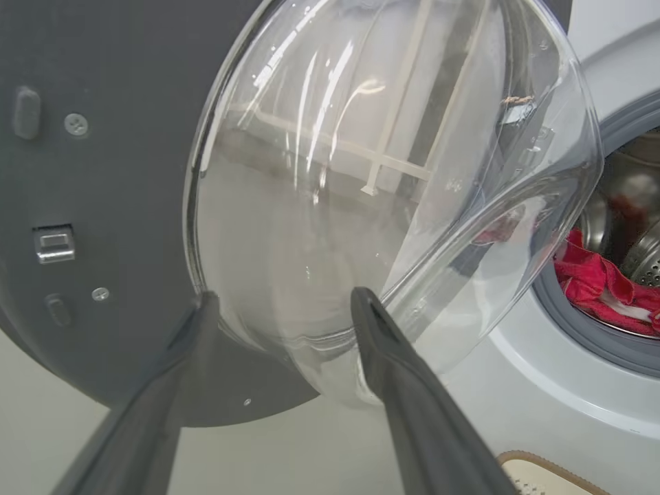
Distance of pixel (614, 25) from the lens? No need to be exact.
approximately 295 mm
At what distance from the camera does pixel (655, 363) appear? No need to be exact.
approximately 408 mm
is pixel (491, 427) more distant from the lens than pixel (630, 381)
True or false?
true
Tell me whether pixel (641, 357) is closer to the camera than pixel (604, 112). True or false?
false
